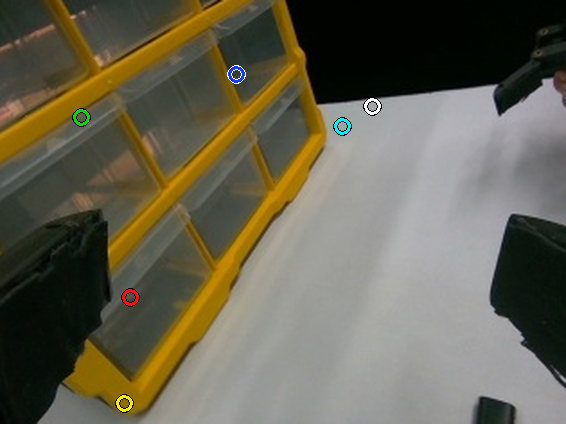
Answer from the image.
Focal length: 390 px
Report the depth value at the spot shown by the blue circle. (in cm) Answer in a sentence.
I'd estimate 37.7 centimetres.
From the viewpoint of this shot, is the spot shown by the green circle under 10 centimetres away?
no
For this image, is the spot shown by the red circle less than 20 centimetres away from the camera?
no
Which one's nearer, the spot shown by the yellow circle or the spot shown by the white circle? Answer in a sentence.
The spot shown by the yellow circle is in front.
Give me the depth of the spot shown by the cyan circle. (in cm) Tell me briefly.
Roughly 55.5 centimetres from the viewpoint.
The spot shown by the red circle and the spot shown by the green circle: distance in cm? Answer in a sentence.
I'd say 12.9 centimetres.
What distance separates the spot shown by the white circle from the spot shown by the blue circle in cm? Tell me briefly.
approx 26.4 centimetres
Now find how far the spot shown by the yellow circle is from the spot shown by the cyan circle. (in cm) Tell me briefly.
Around 43.0 centimetres, point to point.
